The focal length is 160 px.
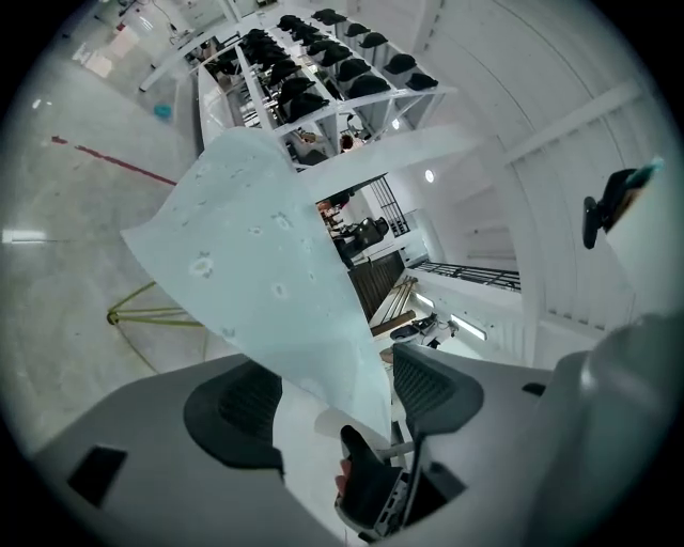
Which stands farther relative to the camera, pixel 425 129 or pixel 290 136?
pixel 290 136

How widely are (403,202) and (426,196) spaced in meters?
1.17

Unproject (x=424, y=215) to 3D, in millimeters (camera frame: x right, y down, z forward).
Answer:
(4115, -2715, 7162)

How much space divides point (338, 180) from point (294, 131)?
5.399 ft

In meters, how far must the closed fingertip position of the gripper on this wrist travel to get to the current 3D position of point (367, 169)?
1.45

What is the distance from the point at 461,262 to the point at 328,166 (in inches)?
304.96

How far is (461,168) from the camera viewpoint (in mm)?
4351

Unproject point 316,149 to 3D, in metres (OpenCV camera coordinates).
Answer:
(-0.339, -1.768, 2.014)

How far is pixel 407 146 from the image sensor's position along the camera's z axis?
3.751ft

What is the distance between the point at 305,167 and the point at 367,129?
0.74 metres

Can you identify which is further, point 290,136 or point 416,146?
point 290,136

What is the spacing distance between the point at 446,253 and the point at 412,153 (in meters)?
7.42

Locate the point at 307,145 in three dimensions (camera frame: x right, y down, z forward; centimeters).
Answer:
(-48.1, -182.3, 199.3)

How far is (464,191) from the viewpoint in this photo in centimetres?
487.6

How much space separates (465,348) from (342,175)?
4035mm

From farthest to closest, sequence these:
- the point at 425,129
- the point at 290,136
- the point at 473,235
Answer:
the point at 473,235 > the point at 290,136 > the point at 425,129

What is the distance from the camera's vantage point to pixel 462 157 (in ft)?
13.22

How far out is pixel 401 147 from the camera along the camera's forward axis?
1.14m

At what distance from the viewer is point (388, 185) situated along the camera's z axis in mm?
6665

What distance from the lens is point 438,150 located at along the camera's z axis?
120.7cm

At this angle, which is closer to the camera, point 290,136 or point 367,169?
point 367,169

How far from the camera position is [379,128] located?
1.04 meters

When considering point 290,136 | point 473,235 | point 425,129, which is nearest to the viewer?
point 425,129

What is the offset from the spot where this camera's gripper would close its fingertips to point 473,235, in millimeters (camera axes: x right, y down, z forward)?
(5421, -1489, 5318)

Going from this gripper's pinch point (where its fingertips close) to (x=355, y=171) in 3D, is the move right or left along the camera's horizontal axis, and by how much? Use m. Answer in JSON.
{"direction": "right", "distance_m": 0.116}

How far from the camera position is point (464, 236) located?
6.00 meters
